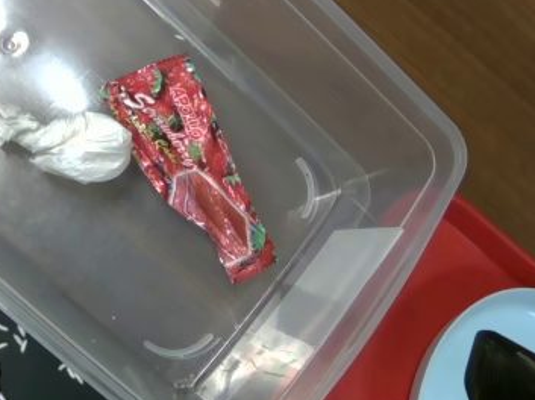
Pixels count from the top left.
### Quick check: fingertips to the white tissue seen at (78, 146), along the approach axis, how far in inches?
6.2 inches.

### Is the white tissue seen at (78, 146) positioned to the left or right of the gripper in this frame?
Left.

